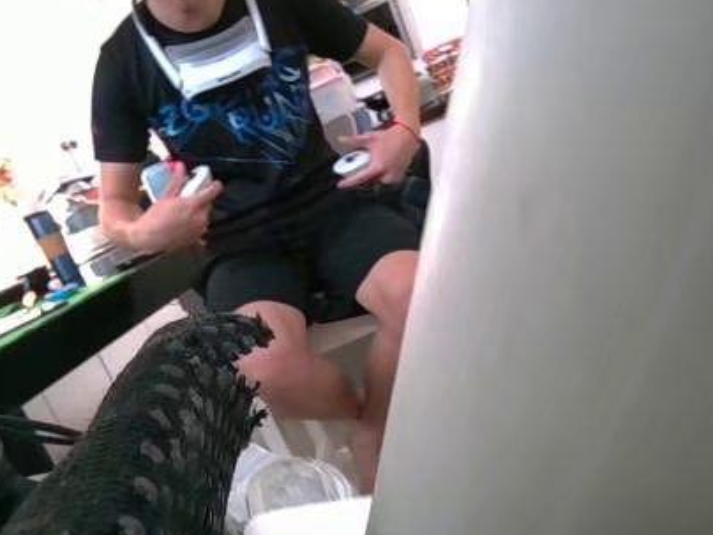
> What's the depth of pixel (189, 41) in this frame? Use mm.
1122 mm
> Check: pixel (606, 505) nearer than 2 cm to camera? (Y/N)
N
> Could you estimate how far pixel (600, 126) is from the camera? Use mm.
38 mm
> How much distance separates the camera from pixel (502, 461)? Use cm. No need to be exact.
4 cm
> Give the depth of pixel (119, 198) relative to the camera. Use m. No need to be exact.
1.14 m
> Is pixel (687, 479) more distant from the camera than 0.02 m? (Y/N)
Y
